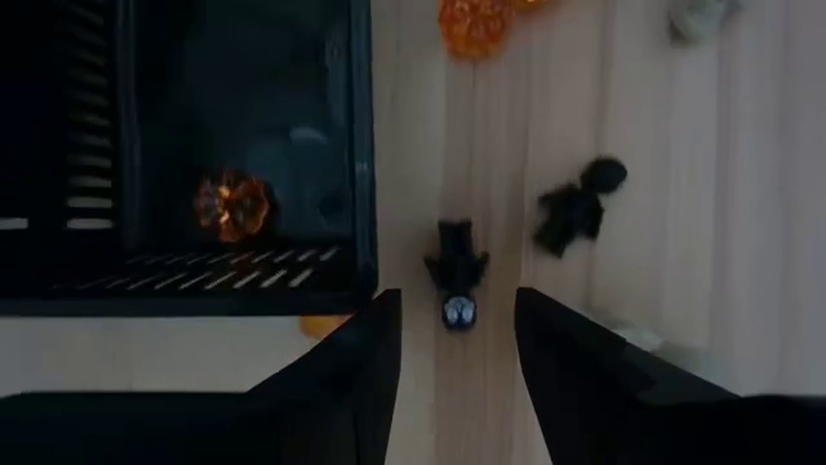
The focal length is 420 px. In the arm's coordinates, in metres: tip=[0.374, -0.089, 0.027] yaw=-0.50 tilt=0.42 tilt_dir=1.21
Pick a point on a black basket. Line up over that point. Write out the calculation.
Black basket: pixel (164, 92)
Going straight down, the gripper lands at: (454, 298)
Offset right in the picture ~ -0.101 m
Offset up in the picture ~ 0.071 m
Picture right, in the arm's axes = (cos(yaw), sin(yaw)) = (cos(-0.50), sin(-0.50)) = (0.878, -0.479)
Picture up, in the arm's axes = (-sin(yaw), cos(yaw)) = (0.479, 0.878)
Move = offset right * picture right + offset up * picture up = -0.101 * (0.878, -0.479) + 0.071 * (0.479, 0.878) = (-0.055, 0.111) m
Target = tip + move = (0.374, -0.089) + (-0.055, 0.111) = (0.319, 0.022) m
Length of the move = sqrt((-0.055)**2 + 0.111**2) = 0.124 m
Already lined up (within 0.02 m)? 0.124 >= 0.02, so no
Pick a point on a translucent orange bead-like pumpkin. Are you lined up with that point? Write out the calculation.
Translucent orange bead-like pumpkin: pixel (474, 20)
Going straight down, the gripper lands at: (454, 298)
Offset right in the picture ~ 0.006 m
Offset up in the picture ~ 0.089 m
Picture right, in the arm's axes = (cos(yaw), sin(yaw)) = (cos(-0.50), sin(-0.50)) = (0.878, -0.479)
Picture up, in the arm's axes = (-sin(yaw), cos(yaw)) = (0.479, 0.878)
Move = offset right * picture right + offset up * picture up = 0.006 * (0.878, -0.479) + 0.089 * (0.479, 0.878) = (0.048, 0.075) m
Target = tip + move = (0.374, -0.089) + (0.048, 0.075) = (0.422, -0.014) m
Length of the move = sqrt(0.048**2 + 0.075**2) = 0.089 m
Lined up (within 0.02 m)? 0.089 >= 0.02, so no
